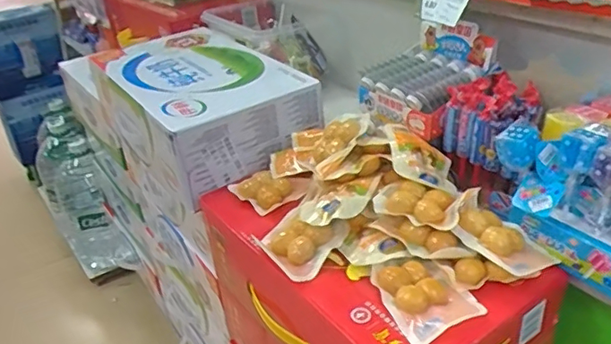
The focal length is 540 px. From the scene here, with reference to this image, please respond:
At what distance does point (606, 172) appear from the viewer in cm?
43.2

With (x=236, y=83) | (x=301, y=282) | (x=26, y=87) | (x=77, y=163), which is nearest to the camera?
(x=301, y=282)

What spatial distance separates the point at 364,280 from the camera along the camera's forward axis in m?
0.488

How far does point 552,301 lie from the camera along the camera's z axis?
480 millimetres

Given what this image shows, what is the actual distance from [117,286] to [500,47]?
3.872 ft

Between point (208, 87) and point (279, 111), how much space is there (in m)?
0.114

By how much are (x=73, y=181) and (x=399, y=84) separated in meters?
1.067

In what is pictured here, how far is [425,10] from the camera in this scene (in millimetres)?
617

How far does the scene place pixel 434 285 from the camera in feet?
1.525

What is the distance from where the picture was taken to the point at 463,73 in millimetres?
625

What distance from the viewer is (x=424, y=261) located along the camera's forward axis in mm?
491

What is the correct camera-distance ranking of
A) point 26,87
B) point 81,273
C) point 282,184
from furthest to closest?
point 26,87 → point 81,273 → point 282,184

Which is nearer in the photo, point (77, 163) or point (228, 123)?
point (228, 123)

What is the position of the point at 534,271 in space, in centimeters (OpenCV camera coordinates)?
(19.4, 8.5, 46.1)

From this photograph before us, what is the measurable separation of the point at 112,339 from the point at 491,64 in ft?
4.419

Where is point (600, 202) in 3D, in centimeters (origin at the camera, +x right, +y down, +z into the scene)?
(24.6, 2.6, 45.3)

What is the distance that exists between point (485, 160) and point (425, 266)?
0.458ft

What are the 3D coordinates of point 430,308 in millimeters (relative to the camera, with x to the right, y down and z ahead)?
(103, 113, 449)

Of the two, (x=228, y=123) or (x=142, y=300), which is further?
(x=142, y=300)

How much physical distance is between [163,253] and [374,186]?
1.674ft

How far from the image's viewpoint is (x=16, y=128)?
1809mm

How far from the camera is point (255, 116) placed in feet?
2.118

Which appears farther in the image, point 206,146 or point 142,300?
point 142,300
